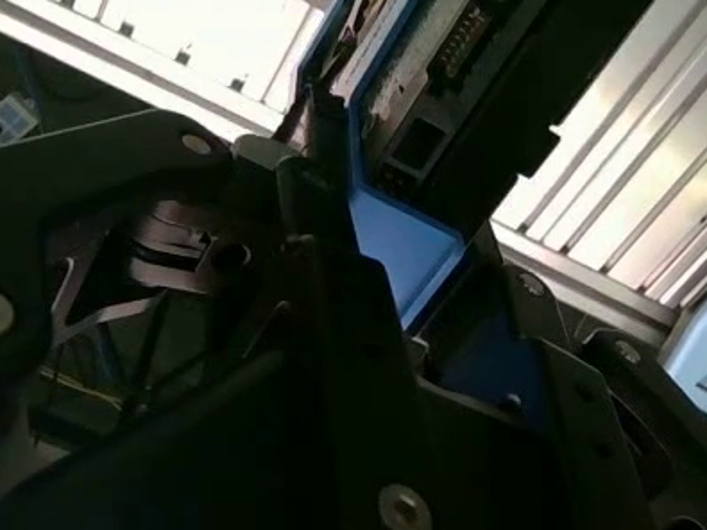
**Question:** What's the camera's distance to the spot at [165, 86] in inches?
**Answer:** 18.7

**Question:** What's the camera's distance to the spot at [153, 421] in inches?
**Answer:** 2.8

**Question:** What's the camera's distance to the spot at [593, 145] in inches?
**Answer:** 20.0

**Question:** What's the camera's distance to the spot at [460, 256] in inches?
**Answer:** 5.0

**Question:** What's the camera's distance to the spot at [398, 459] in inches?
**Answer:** 2.8

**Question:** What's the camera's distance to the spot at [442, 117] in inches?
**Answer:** 4.9

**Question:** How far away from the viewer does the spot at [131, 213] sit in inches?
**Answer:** 3.8

